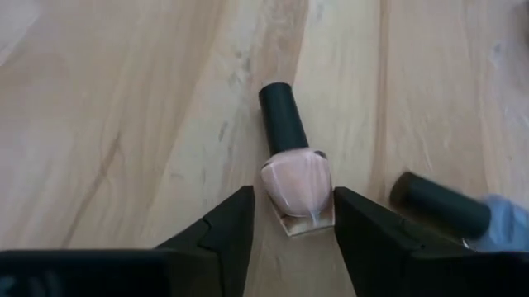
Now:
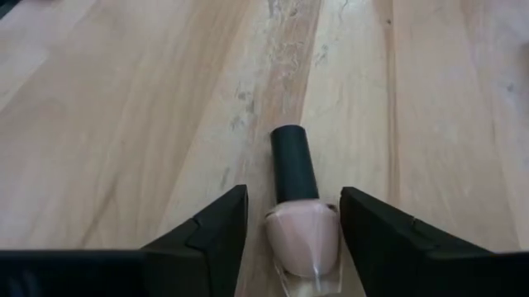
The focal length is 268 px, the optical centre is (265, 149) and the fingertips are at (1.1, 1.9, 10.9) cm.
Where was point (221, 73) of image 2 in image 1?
[218, 33]
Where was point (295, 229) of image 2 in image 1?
[289, 176]
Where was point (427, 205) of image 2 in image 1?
[410, 157]
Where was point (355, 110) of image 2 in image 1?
[346, 69]
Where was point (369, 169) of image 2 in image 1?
[357, 124]
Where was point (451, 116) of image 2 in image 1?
[438, 76]
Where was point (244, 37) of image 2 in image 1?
out of view
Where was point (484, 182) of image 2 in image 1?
[463, 136]
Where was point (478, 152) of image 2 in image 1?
[461, 108]
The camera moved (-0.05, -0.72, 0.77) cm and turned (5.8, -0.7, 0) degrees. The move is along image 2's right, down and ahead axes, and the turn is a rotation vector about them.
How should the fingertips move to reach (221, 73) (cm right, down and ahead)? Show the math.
Match in image 1: (218, 33)
Lens distortion: small
With the camera's turn undone = (218, 33) rotated by (-5.8, 0.7, 0) degrees = (223, 64)
Disparity in y = 64 - 73 = -9 px, too small to triangulate
Depth by eye ≈ 12.2 cm
Right of the camera = (x - centre x) × depth / focal length = (221 - 265) × 12.2 / 268 = -2.0 cm
Down from the camera = (y - centre y) × depth / focal length = (73 - 149) × 12.2 / 268 = -3.5 cm
From the fingertips = (right, down, depth) - fingertips = (-2.0, -3.5, 12.2) - (1.1, 1.9, 10.9) = (-3.1, -5.4, 1.3) cm
Between the fingers? no
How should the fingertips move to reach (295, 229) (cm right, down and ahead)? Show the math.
Match in image 1: (289, 176)
Lens distortion: small
With the camera's turn undone = (289, 176) rotated by (-5.8, 0.7, 0) degrees = (293, 204)
Disparity in y = 204 - 229 = -25 px
Pixels from centre = 204 - 149 = 55 px
Depth = (focal length × move down - pixels from centre × move ahead) / disparity = (268 × (-0.72) - 55 × 0.77) / (-25) = (-192.96 - 42.35) / (-25) = -235.31 / (-25) = 9.4 cm
Right of the camera = (x - centre x) × depth / focal length = (295 - 265) × 9.4 / 268 = 1.1 cm
Down from the camera = (y - centre y) × depth / focal length = (229 - 149) × 9.4 / 268 = 2.8 cm
From the fingertips = (right, down, depth) - fingertips = (1.1, 2.8, 9.4) - (1.1, 1.9, 10.9) = (0.0, 0.9, -1.5) cm
Between the fingers? yes
